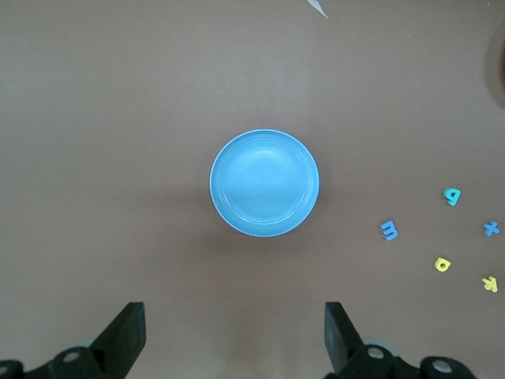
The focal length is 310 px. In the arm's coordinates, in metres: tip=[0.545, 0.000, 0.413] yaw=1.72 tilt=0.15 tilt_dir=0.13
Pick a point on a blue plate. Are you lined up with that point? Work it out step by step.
Blue plate: at (263, 173)
Spot straight below the gripper: (250, 174)
Offset right in the picture ≈ 0.026 m
Offset up in the picture ≈ 0.002 m
Picture right, in the arm's axes = (cos(yaw), sin(yaw)) = (cos(1.72), sin(1.72)) = (-0.149, 0.989)
Picture up, in the arm's axes = (-sin(yaw), cos(yaw)) = (-0.989, -0.149)
Move = offset right * picture right + offset up * picture up = 0.026 * (-0.149, 0.989) + 0.002 * (-0.989, -0.149) = (-0.006, 0.025) m
Target = tip + move = (0.545, 0.000) + (-0.006, 0.025) = (0.539, 0.025) m
Distance to move = sqrt((-0.006)^2 + 0.025^2) = 0.026 m
Lined up (within 0.02 m)? 0.026 >= 0.02, so no
